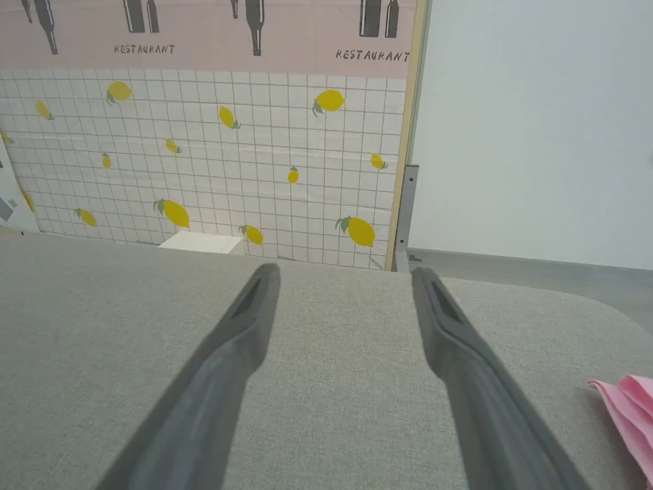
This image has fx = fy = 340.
(1) What depth does the camera see the point at x=283, y=370 at?
Options: 31.7 centimetres | 53.3 centimetres
Solution: 31.7 centimetres
(2) How much distance separates the camera from the point at x=307, y=395?
Options: 29.3 centimetres | 13.5 centimetres
Solution: 29.3 centimetres
(3) I need to know which of the point at x=581, y=401 and the point at x=632, y=182 is farther from the camera.
Options: the point at x=581, y=401 | the point at x=632, y=182
Solution: the point at x=632, y=182
(4) How far are the point at x=220, y=200 and the point at x=307, y=395 from each other?
Options: 157.6 centimetres | 84.7 centimetres | 45.5 centimetres
Solution: 84.7 centimetres
(5) does the point at x=194, y=433 sit closer to the lens than the point at x=194, y=263 does
Options: Yes | No
Solution: Yes
(6) What is the distance between the point at x=194, y=433 and the point at x=581, y=401, measured point to point?
Options: 36.7 centimetres | 21.4 centimetres
Solution: 36.7 centimetres
(7) How far away from the viewer does the point at x=220, y=200 sit?
Options: 103.7 centimetres | 972.9 centimetres | 461.2 centimetres | 218.7 centimetres
Solution: 103.7 centimetres
(8) I'm wondering how far the point at x=283, y=370 is from the point at x=194, y=263.
Options: 56.3 centimetres | 17.2 centimetres | 25.6 centimetres | 37.9 centimetres
Solution: 25.6 centimetres
